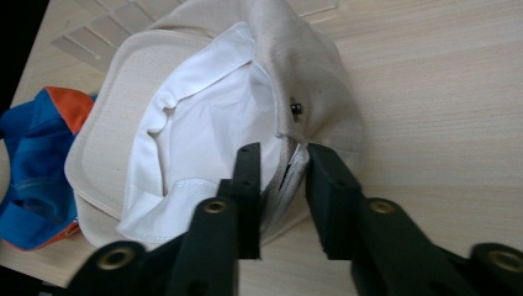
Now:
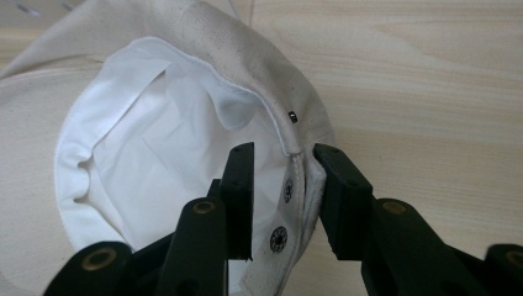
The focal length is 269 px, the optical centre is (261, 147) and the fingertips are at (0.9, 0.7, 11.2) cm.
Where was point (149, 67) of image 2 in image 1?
[242, 52]
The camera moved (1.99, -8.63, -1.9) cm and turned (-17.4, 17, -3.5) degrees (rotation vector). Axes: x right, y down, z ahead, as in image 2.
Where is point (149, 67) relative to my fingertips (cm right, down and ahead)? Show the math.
Match in image 1: (242, 52)
Lens distortion: small
Corrected for the turn = (242, 52) rotated by (17.4, -17, 3.5) degrees = (156, -71)
Shift in y = -71 − 67 = -138 px
Pixels from centre = -71 − 147 = -218 px
Depth = (focal length × move down − pixels from centre × move ahead) ÷ shift = (269 × (-8.63) − (-218) × (-1.9)) ÷ (-138) = (-2321.47 − 414.2) ÷ (-138) = -2735.67 ÷ (-138) = 19.8 cm
Right of the camera = (x − centre x) × depth ÷ focal length = (149 − 261) × 19.8 ÷ 269 = -8.2 cm
Down from the camera = (y − centre y) × depth ÷ focal length = (67 − 147) × 19.8 ÷ 269 = -5.9 cm
Offset = (right, down, depth) − fingertips = (-8.2, -5.9, 19.8) − (0.9, 0.7, 11.2) = (-9.1, -6.6, 8.6) cm
If I closed now, would that point be between the fingertips? no
